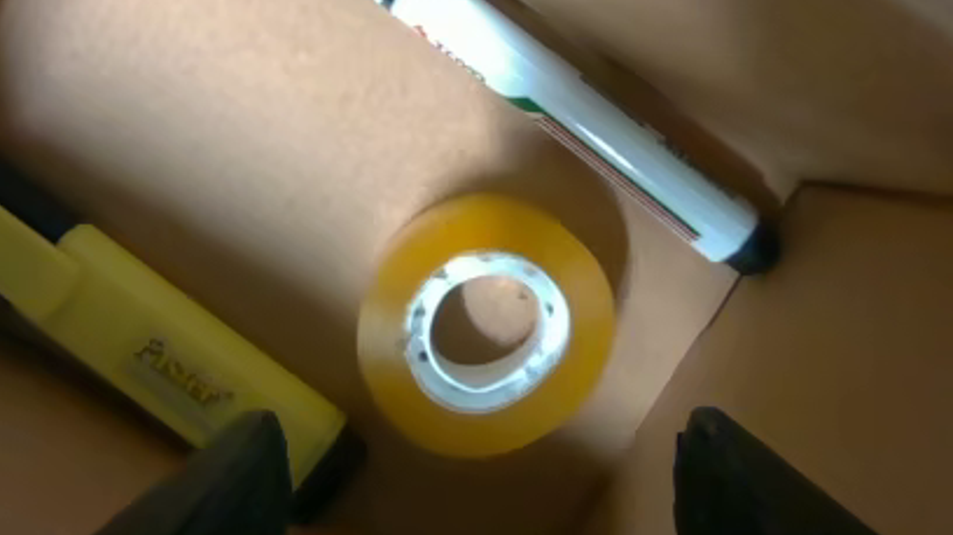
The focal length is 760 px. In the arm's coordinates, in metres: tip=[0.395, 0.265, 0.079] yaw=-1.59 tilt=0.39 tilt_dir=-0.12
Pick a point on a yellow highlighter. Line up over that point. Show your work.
Yellow highlighter: pixel (94, 300)
Where the gripper would land: (465, 325)
Gap right in the picture ≈ -0.082 m
Gap up in the picture ≈ 0.008 m
Picture right, in the arm's axes = (cos(yaw), sin(yaw)) = (cos(-1.59), sin(-1.59)) = (-0.019, -1.000)
Picture up, in the arm's axes = (-sin(yaw), cos(yaw)) = (1.000, -0.019)
Move = gap right · picture right + gap up · picture up = -0.082 · (-0.019, -1.000) + 0.008 · (1.000, -0.019) = (0.010, 0.082) m
New position = tip + move = (0.395, 0.265) + (0.010, 0.082) = (0.405, 0.347) m
Length of the move = √(0.010² + 0.082²) = 0.083 m
Lined up already (within 0.02 m)? 0.083 ≥ 0.02, so no
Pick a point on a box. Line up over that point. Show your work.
Box: pixel (842, 29)
Where the gripper would land: (465, 325)
Gap right in the picture ≈ 0.047 m
Gap up in the picture ≈ 0.057 m
Picture right, in the arm's axes = (cos(yaw), sin(yaw)) = (cos(-1.59), sin(-1.59)) = (-0.019, -1.000)
Picture up, in the arm's axes = (-sin(yaw), cos(yaw)) = (1.000, -0.019)
Move = gap right · picture right + gap up · picture up = 0.047 · (-0.019, -1.000) + 0.057 · (1.000, -0.019) = (0.056, -0.048) m
New position = tip + move = (0.395, 0.265) + (0.056, -0.048) = (0.451, 0.217) m
Length of the move = √(0.056² + (-0.048)²) = 0.074 m
Lined up already (within 0.02 m)? 0.074 ≥ 0.02, so no
